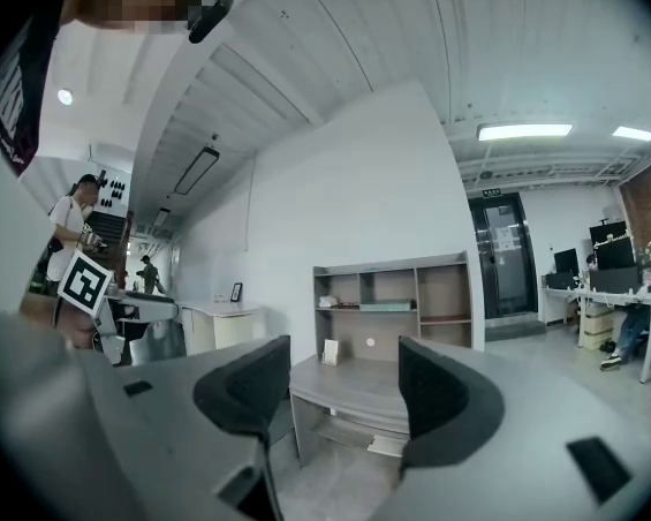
- Is pixel (383,376) more remote from the camera than pixel (275,131)? Reply YES or NO.
= NO
- Which is closer: pixel (487,223), pixel (452,310)?
= pixel (452,310)
- Check if pixel (239,190) is closer to camera than pixel (491,289). Reply YES or NO.
= YES
